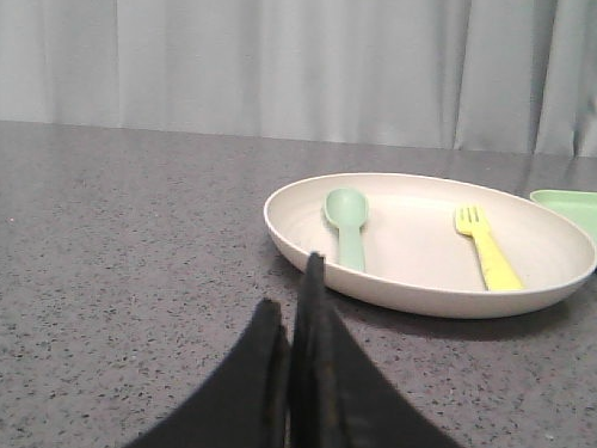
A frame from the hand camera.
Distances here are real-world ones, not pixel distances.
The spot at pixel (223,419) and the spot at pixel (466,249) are 15.4 inches apart.
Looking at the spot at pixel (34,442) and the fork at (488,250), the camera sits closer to the spot at pixel (34,442).
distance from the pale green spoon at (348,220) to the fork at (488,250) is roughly 4.1 inches
